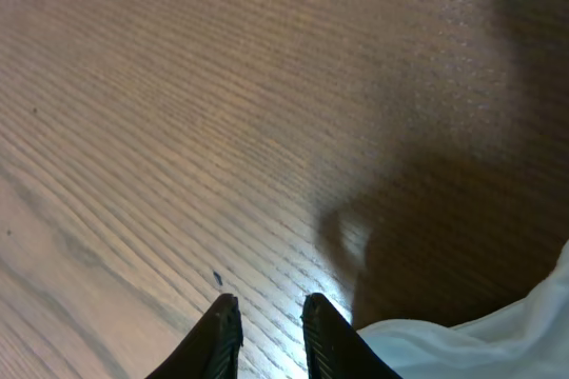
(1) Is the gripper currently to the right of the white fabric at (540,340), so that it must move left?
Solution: No.
